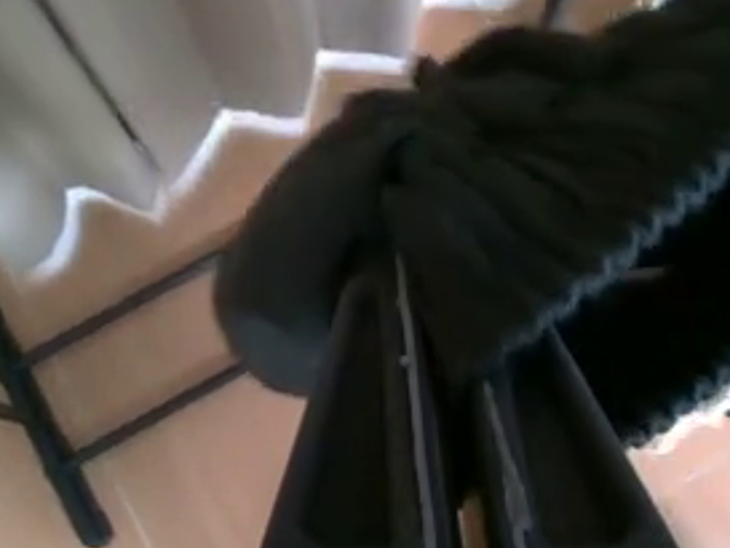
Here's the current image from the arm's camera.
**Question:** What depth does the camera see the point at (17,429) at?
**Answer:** 1288 mm

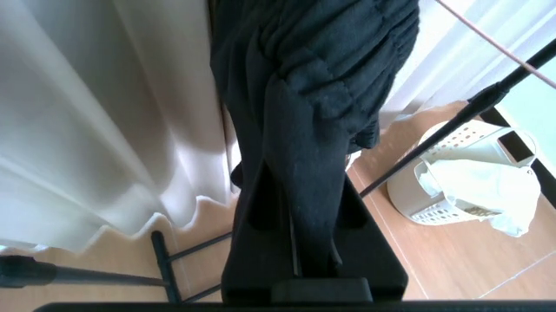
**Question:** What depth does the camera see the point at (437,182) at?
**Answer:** 980 mm

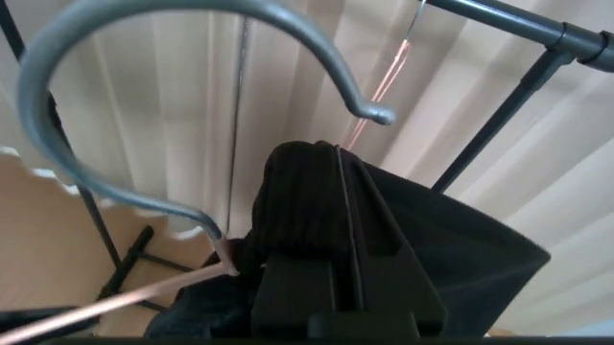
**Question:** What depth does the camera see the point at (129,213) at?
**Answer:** 1323 mm

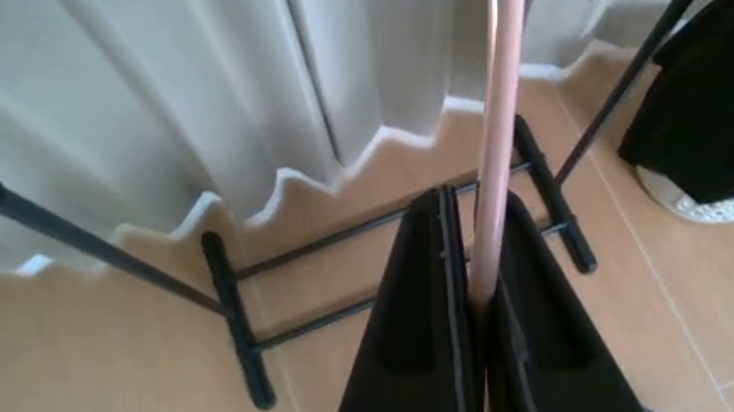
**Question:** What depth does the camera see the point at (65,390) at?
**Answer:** 1244 mm

